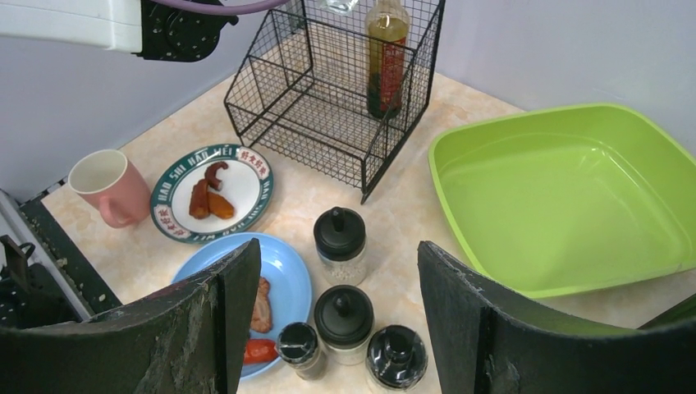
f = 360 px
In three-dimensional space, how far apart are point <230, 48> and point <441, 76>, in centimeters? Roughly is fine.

50 cm

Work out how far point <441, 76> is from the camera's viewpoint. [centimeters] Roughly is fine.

74 cm

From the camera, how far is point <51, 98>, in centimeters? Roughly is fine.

62 cm

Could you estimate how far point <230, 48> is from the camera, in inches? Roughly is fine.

33 in

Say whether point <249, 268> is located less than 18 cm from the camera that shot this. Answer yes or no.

Yes

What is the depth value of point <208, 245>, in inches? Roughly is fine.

20 in

